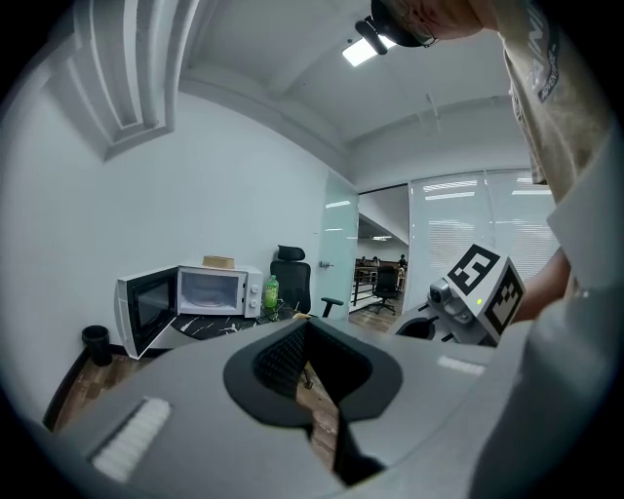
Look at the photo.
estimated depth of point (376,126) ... 205.2 cm
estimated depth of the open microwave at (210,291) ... 80.3 cm
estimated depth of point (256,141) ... 135.1 cm
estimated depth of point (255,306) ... 69.9 cm
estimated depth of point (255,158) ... 136.0 cm
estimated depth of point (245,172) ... 130.1 cm
